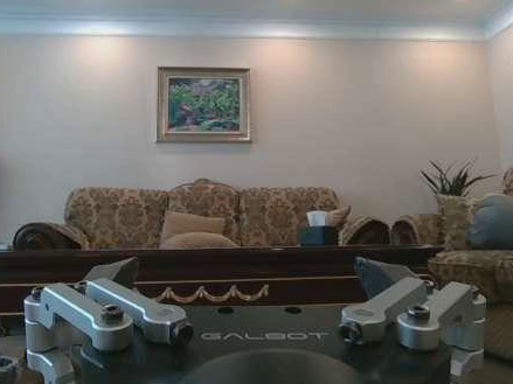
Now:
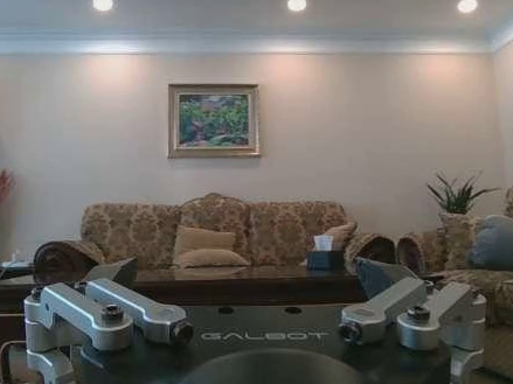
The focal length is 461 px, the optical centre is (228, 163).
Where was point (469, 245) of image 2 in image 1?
[466, 226]
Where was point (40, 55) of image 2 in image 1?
[25, 35]
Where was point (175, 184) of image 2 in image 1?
[164, 170]
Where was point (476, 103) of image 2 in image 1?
[470, 91]
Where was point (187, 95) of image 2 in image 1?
[177, 78]
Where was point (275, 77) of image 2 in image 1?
[267, 62]
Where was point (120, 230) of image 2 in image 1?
[106, 214]
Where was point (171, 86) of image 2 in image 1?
[160, 69]
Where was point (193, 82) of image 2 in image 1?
[183, 65]
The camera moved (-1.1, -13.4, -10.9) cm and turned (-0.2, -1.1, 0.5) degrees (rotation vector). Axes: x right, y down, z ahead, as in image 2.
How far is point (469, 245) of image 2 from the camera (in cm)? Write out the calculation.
Match in image 1: (466, 226)
Lens distortion: small
Without the rotation = (466, 226) rotated by (0.2, 1.1, -0.5) degrees = (478, 223)
Disparity in y = 223 − 245 = -22 px
Pixels from centre = 223 − 163 = 60 px
Depth = (focal length × move down − pixels from centre × move ahead) / disparity = (461 × (-13.4) − 60 × (-10.9)) / (-22) = (-6177.4 − (-654)) / (-22) = -5523.4 / (-22) = 251.1 cm
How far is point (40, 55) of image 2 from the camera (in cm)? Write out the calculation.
Match in image 1: (25, 35)
Lens distortion: small
Without the rotation = (25, 35) rotated by (0.2, 1.1, -0.5) degrees = (34, 36)
Disparity in y = 36 − 55 = -19 px
Pixels from centre = 36 − 163 = -127 px
Depth = (focal length × move down − pixels from centre × move ahead) / disparity = (461 × (-13.4) − (-127) × (-10.9)) / (-19) = (-6177.4 − 1384.3) / (-19) = -7561.7 / (-19) = 398.0 cm
